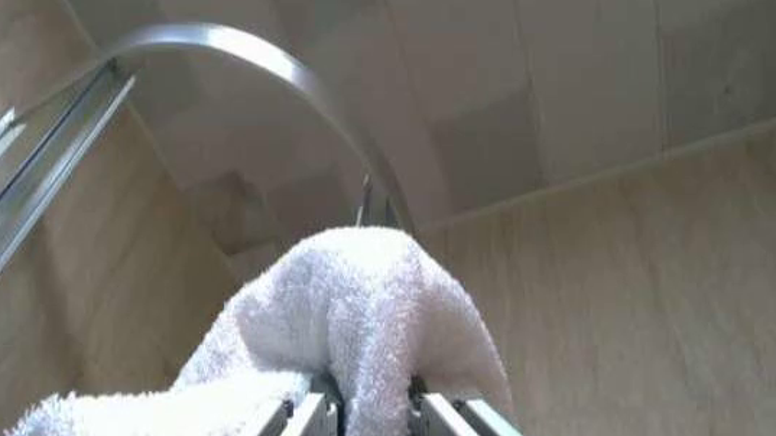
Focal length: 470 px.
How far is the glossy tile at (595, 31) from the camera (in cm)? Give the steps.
Actual size ≈ 31.7 cm
Endpoints: (525, 37), (655, 27)
Size in the image = sqrt((655 - 525)^2 + (37 - 27)^2) = 130 px
Depth = focal length * actual size / size in the image = 470 * 31.7 / 130 = 114.6 cm
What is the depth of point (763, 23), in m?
1.147
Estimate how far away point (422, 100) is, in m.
1.376
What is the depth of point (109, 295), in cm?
136.1
